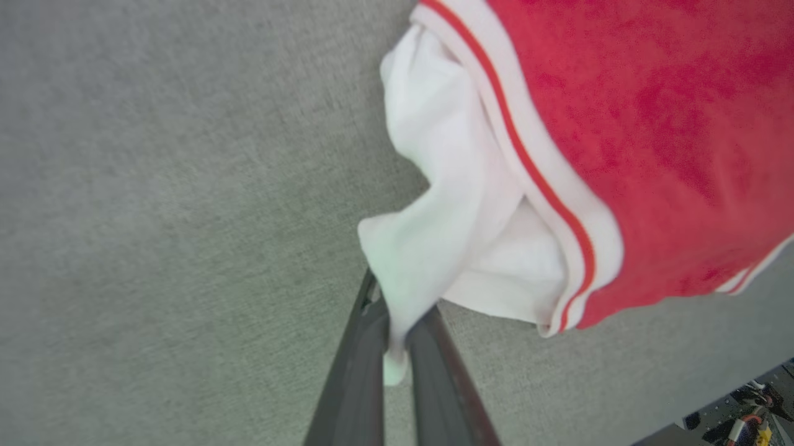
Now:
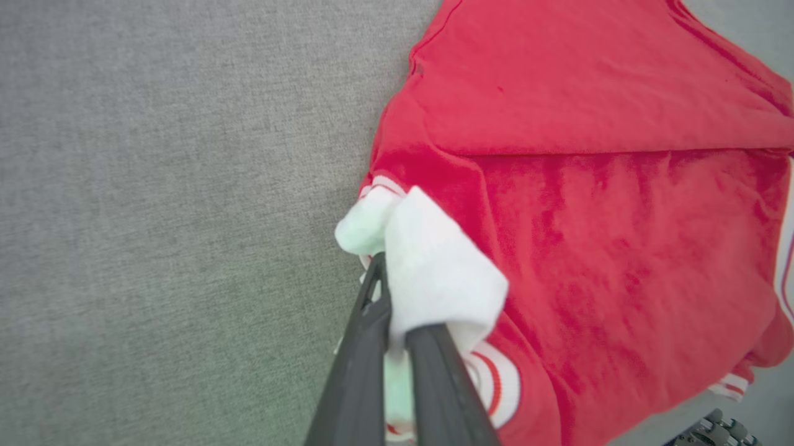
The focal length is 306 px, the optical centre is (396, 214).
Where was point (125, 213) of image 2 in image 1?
[204, 234]
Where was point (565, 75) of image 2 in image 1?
out of view
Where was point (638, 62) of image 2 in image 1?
out of view
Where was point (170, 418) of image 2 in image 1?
[300, 412]
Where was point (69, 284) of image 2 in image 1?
[173, 311]
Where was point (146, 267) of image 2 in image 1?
[241, 287]
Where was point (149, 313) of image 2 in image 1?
[257, 329]
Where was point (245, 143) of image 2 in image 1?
[309, 130]
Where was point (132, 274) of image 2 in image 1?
[230, 295]
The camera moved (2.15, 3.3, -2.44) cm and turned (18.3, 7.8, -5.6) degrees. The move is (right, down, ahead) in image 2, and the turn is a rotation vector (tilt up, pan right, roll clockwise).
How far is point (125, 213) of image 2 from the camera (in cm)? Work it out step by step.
Same point in image 1: (204, 234)
Lens distortion: too large to triangulate
Depth ≈ 11.8 cm
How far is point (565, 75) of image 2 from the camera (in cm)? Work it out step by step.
Same point in image 1: out of view, so can't triangulate
Depth ≈ 17.7 cm
